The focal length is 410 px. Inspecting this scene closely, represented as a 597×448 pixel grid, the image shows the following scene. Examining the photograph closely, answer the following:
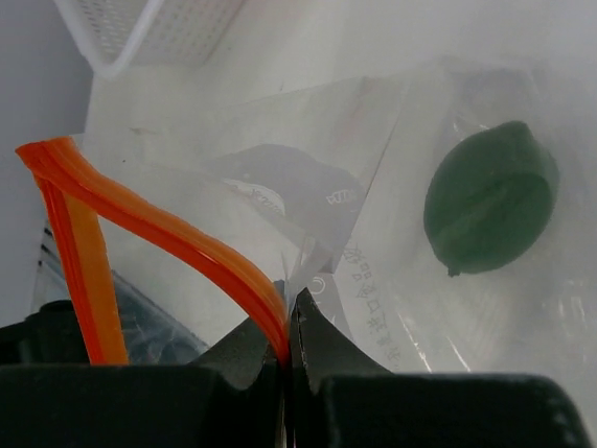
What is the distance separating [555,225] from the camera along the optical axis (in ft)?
0.807

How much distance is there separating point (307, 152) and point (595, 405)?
0.268m

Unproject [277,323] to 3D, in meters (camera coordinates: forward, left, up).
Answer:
(0.100, 0.005, -0.024)

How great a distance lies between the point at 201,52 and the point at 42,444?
1.433 feet

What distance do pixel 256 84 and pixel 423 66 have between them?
0.164m

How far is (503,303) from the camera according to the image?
0.862 ft

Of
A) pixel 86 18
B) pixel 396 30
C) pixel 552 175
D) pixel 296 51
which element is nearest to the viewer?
pixel 552 175

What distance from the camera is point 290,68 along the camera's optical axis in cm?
36.9

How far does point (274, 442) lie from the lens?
65mm

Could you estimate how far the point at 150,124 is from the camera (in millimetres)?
497

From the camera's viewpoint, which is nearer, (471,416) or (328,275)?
(471,416)

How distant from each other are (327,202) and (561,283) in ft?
0.589

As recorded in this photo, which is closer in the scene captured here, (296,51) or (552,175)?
(552,175)

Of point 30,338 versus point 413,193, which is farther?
point 30,338

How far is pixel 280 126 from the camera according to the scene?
0.378 metres

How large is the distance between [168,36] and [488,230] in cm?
30.4

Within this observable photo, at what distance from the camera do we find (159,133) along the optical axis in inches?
19.01

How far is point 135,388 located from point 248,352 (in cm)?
5.3

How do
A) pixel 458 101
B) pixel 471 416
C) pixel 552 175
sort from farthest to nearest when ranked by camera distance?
1. pixel 458 101
2. pixel 552 175
3. pixel 471 416

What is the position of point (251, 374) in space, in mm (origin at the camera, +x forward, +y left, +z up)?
(70, 8, -26)

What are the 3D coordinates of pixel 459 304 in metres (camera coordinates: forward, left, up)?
(0.280, -0.111, -0.055)

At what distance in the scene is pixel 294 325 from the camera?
10.1cm

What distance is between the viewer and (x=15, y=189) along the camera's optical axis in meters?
0.621
